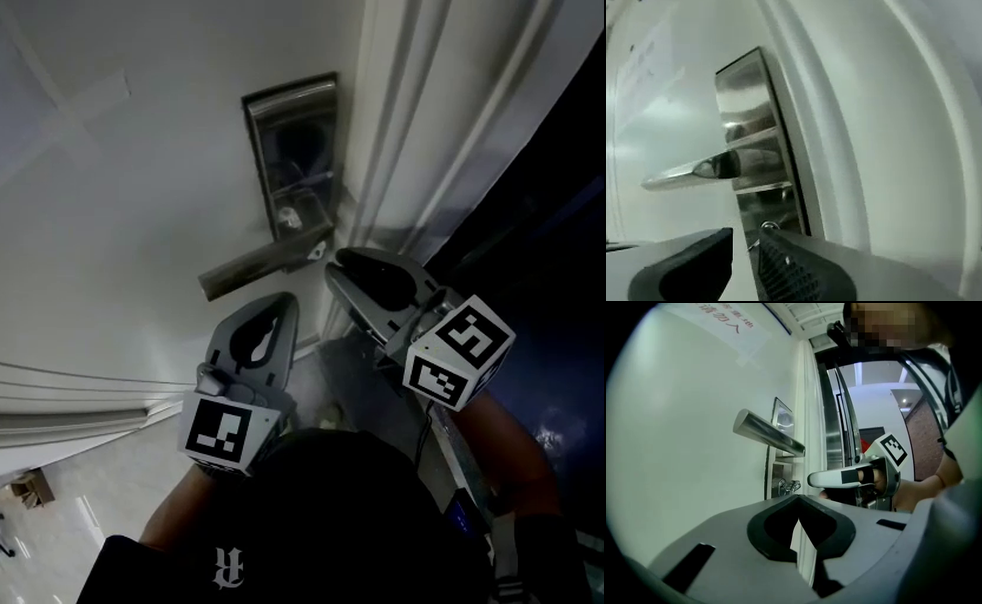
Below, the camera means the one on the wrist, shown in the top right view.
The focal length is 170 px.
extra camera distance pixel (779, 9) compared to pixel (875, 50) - 3.0 cm.
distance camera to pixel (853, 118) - 11.2 cm.
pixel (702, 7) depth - 20.3 cm.
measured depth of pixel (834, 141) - 11.9 cm.
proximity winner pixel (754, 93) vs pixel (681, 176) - Pixel (681, 176).
